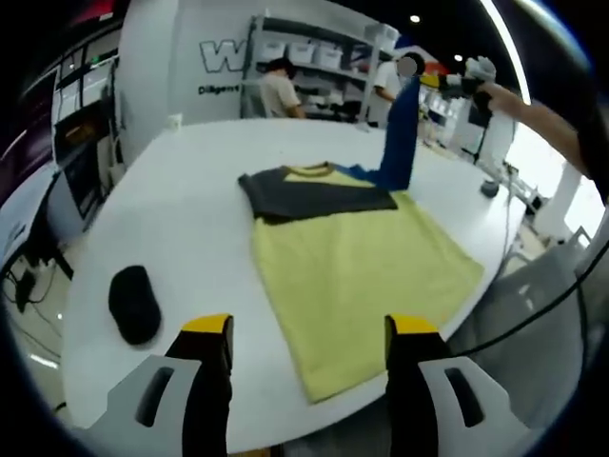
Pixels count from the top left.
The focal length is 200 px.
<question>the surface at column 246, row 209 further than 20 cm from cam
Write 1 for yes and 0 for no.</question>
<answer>1</answer>
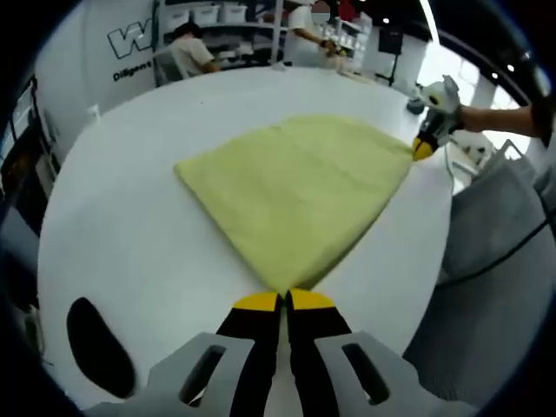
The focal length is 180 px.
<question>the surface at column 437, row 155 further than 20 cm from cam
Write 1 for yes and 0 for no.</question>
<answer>1</answer>
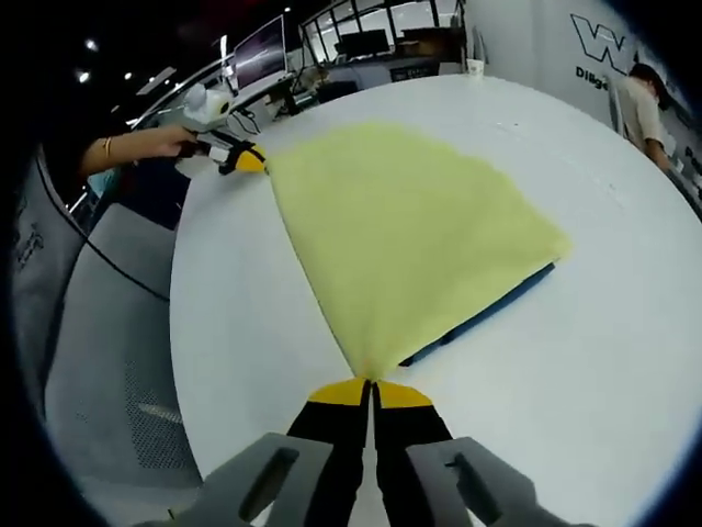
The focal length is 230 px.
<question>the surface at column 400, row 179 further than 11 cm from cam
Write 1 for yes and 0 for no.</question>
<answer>1</answer>
